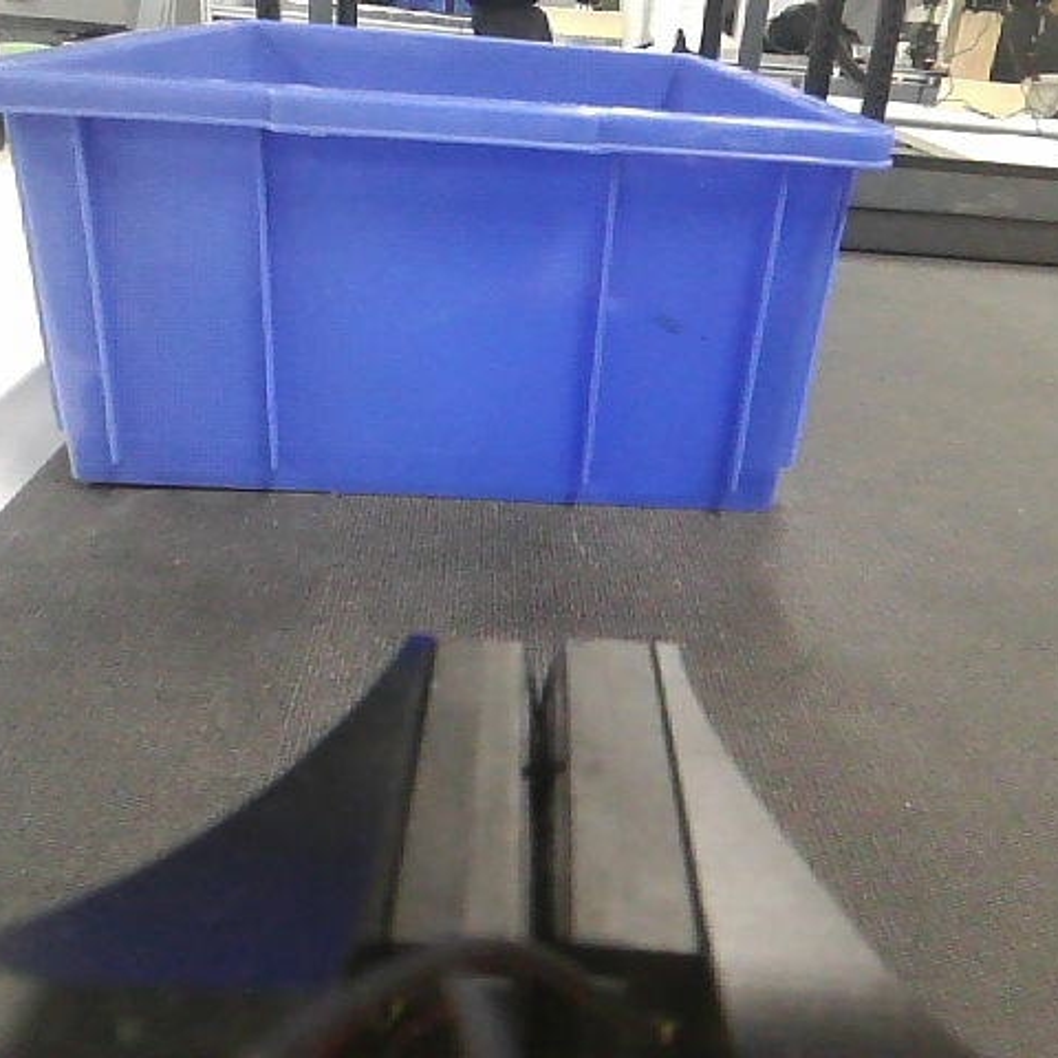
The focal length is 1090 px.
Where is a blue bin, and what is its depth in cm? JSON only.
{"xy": [435, 289], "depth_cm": 43.8}
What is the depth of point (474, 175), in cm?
41.7
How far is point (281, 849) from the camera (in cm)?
7.8
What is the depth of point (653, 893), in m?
0.078
